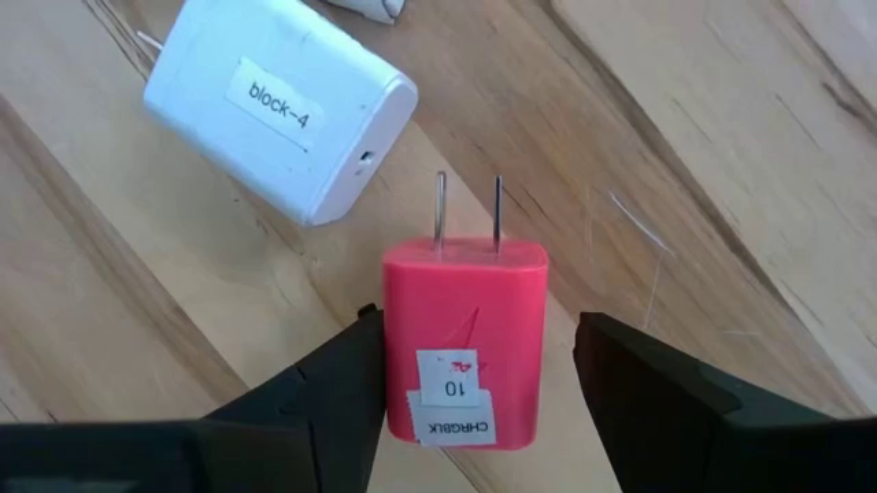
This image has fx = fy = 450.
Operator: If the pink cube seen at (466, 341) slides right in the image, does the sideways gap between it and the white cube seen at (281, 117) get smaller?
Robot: No.
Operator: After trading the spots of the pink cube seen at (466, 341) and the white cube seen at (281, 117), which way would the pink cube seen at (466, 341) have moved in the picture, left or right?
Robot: Left.
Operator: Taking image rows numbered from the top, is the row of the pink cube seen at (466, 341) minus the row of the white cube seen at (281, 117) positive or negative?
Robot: Positive.
